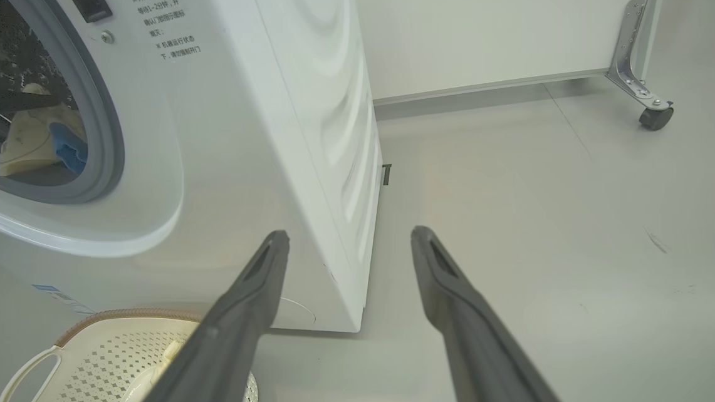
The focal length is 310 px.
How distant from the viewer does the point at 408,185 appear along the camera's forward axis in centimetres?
71.2

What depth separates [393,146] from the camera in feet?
2.756

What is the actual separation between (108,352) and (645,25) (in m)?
1.262

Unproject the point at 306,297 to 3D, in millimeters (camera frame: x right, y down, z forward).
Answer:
(-65, 123, 396)

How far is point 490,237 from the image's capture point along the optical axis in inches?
22.24

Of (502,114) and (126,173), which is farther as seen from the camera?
(502,114)

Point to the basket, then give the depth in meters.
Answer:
(133, 316), 0.423 meters

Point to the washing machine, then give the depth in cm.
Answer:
(264, 99), 21.3 cm

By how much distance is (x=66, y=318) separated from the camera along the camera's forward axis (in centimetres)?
62.9

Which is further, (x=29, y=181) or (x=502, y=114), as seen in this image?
(x=502, y=114)

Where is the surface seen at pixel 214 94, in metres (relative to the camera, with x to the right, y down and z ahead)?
(-0.095, -0.071, 0.205)

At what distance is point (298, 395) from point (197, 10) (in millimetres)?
465

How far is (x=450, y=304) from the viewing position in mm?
83

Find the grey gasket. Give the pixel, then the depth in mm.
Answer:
(108, 130), 261 mm

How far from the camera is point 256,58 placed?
20.4cm

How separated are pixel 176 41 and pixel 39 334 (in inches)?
31.41

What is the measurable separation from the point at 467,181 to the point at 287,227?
49.9 cm

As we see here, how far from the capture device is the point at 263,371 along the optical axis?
1.537ft

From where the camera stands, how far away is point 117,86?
0.760 feet

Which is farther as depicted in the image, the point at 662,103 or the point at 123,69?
the point at 662,103

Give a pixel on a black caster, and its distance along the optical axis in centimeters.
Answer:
[655, 116], 66.0 centimeters
